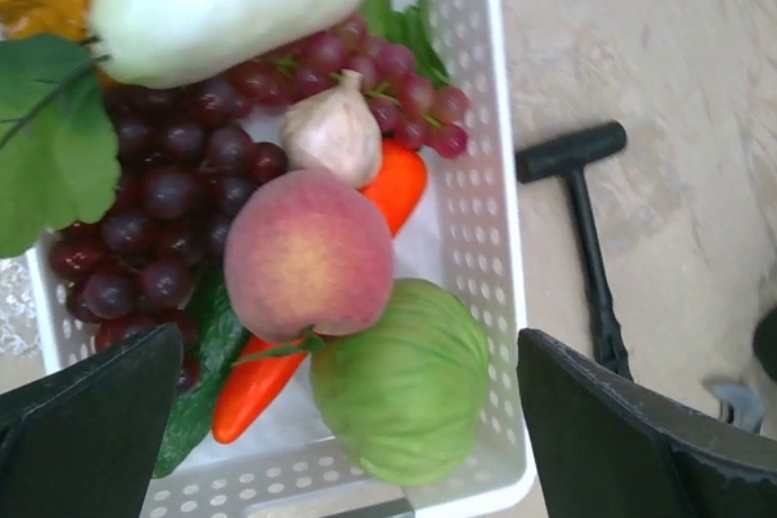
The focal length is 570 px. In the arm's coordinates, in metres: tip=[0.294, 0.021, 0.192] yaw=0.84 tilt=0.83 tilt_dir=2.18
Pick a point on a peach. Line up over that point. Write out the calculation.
Peach: pixel (308, 243)
Where the gripper would land: (313, 306)
Offset right in the image ≈ -0.003 m
Offset up in the image ≈ 0.023 m
Image right, in the arm's axes = (cos(yaw), sin(yaw)) = (cos(0.84), sin(0.84)) = (0.667, 0.745)
Image up, in the arm's axes = (-sin(yaw), cos(yaw)) = (-0.745, 0.667)
Move = offset right * image right + offset up * image up = -0.003 * (0.667, 0.745) + 0.023 * (-0.745, 0.667) = (-0.019, 0.013) m
Target = tip + move = (0.294, 0.021) + (-0.019, 0.013) = (0.275, 0.034) m
Distance to move = sqrt((-0.019)^2 + 0.013^2) = 0.023 m
Lined up to begin with (within 0.02 m)? 0.023 >= 0.02, so no
